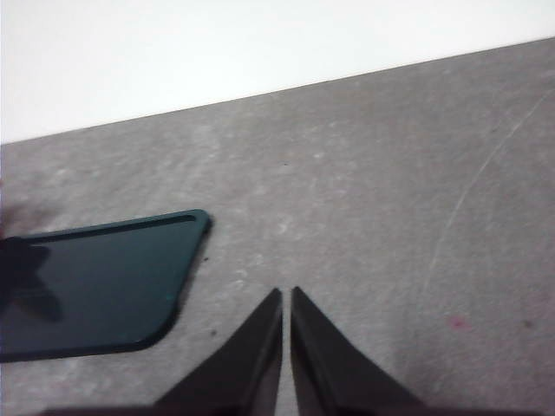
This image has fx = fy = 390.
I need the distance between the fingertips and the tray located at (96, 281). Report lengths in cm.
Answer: 28.2
